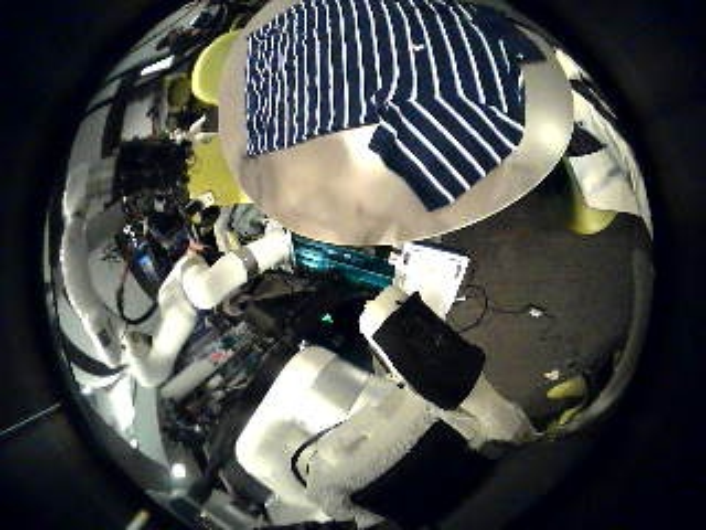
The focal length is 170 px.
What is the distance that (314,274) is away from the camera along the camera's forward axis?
535 mm

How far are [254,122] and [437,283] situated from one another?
55.7 centimetres

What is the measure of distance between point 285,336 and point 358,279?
0.769 feet

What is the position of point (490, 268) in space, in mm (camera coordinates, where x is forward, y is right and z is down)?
(811, 869, 46)

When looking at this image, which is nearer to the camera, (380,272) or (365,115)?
(365,115)

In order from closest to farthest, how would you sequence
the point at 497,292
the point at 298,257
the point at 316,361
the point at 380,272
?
the point at 316,361
the point at 380,272
the point at 298,257
the point at 497,292

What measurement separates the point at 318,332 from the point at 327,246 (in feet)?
0.748

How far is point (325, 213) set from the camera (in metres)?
0.322

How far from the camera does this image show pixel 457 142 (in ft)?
0.509

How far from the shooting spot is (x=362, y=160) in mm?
237

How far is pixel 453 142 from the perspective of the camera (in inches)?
6.23

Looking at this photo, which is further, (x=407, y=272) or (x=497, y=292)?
(x=497, y=292)

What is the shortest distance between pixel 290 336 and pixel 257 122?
0.493m

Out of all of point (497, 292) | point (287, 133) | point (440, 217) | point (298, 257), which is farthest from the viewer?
point (497, 292)

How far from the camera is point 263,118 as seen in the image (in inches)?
10.99

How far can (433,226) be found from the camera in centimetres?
22.9

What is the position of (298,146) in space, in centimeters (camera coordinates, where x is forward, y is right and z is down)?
(28.1, -9.6, -22.4)

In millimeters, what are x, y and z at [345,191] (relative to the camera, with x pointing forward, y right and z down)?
(278, -4, -122)

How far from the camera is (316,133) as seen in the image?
246 mm

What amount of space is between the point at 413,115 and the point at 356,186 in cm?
14.0

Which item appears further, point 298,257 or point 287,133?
point 298,257

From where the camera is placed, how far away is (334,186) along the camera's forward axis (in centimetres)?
28.5

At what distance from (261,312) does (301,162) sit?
0.377 m
